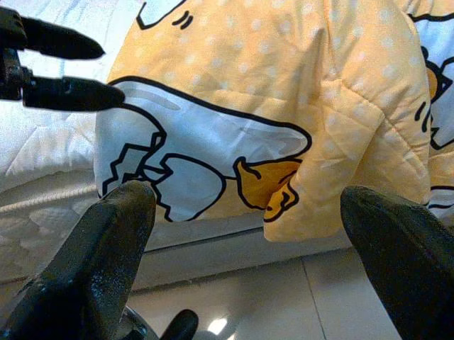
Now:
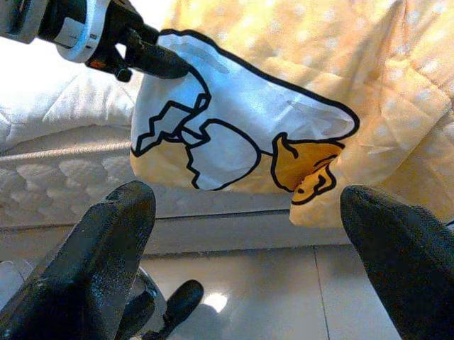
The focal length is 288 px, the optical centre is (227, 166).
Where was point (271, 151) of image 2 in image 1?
[234, 176]
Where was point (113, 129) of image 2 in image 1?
[79, 174]
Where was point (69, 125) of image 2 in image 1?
[33, 175]
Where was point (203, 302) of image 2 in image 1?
[199, 329]
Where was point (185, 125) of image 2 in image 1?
[146, 163]
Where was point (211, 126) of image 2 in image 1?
[170, 160]
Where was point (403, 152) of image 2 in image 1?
[352, 162]
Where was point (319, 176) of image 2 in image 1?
[283, 192]
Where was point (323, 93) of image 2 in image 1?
[272, 116]
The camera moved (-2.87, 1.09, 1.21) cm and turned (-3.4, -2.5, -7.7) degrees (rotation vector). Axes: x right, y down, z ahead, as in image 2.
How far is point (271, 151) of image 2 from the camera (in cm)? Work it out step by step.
Same point in image 1: (234, 176)
Lens distortion: small
Without the rotation = (234, 176) rotated by (3.4, 2.5, 7.7) degrees = (246, 161)
Disparity in x = 246 - 271 = -25 px
Pixels from centre = 246 - 227 = 19 px
Depth = (focal length * move right - pixels from centre * move ahead) / disparity = (288 * (-2.87) - 19 * 1.21) / (-25) = (-826.56 - 22.99) / (-25) = -849.55 / (-25) = 34.0 cm
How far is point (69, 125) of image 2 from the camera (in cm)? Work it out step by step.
Same point in image 1: (33, 175)
Lens distortion: small
Without the rotation = (33, 175) rotated by (3.4, 2.5, 7.7) degrees = (52, 133)
Disparity in x = 52 - 69 = -17 px
Pixels from centre = 52 - 227 = -175 px
Depth = (focal length * move right - pixels from centre * move ahead) / disparity = (288 * (-2.87) - (-175) * 1.21) / (-17) = (-826.56 - (-211.75)) / (-17) = -614.81 / (-17) = 36.2 cm
